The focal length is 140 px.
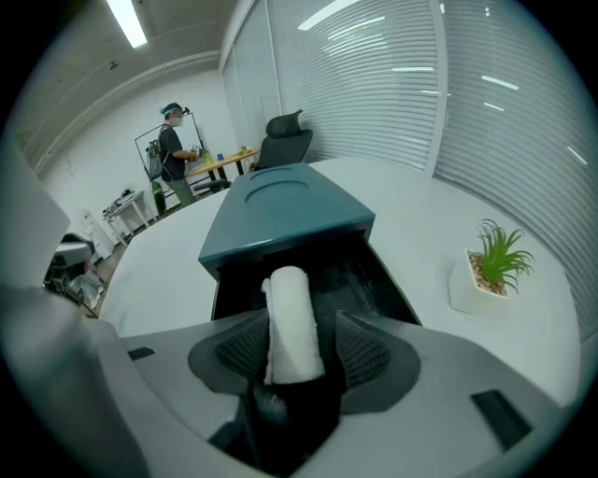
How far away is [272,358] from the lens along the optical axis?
0.079 meters

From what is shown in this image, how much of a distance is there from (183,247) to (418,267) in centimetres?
39.1

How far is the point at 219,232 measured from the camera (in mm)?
120

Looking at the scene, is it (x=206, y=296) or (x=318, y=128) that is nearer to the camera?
(x=206, y=296)

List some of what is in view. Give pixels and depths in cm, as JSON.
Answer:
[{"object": "rolled white towel", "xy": [291, 323], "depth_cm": 8.8}]

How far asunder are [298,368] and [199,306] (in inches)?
5.49

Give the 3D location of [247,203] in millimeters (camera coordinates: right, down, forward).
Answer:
(-66, -46, 161)

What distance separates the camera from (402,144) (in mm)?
433

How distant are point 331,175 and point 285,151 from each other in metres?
0.594

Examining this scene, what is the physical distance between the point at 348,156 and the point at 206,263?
2.534 feet

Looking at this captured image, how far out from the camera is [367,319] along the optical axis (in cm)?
7.8

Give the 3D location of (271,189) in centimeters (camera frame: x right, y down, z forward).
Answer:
(-4.1, -7.2, 18.5)

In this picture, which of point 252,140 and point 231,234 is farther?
point 252,140

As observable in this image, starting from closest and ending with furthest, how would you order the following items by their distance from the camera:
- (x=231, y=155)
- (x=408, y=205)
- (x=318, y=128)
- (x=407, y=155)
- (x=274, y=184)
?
(x=274, y=184) < (x=408, y=205) < (x=407, y=155) < (x=318, y=128) < (x=231, y=155)

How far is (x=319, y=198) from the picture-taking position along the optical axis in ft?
0.479

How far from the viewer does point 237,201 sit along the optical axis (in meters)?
0.170

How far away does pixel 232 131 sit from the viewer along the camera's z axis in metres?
2.351

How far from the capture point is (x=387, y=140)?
0.475m
